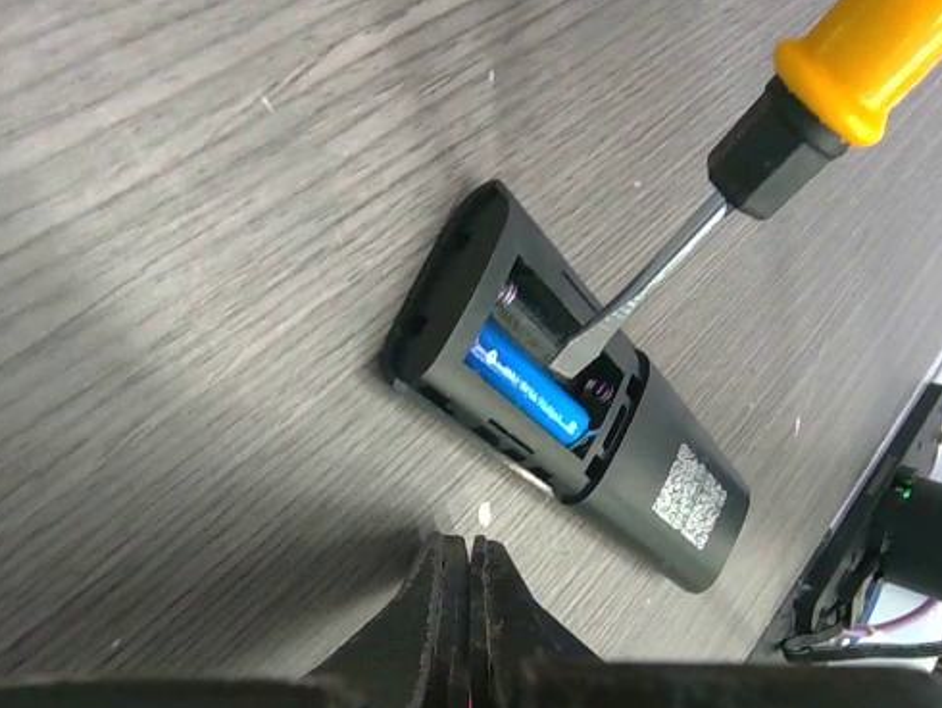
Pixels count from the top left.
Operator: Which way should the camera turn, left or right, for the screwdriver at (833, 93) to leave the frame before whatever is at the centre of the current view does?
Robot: Left
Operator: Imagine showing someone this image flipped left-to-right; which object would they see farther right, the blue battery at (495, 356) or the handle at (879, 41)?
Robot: The blue battery
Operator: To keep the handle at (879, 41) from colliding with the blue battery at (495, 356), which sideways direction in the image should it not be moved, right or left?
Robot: Left
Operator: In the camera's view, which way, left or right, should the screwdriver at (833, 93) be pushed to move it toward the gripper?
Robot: Left
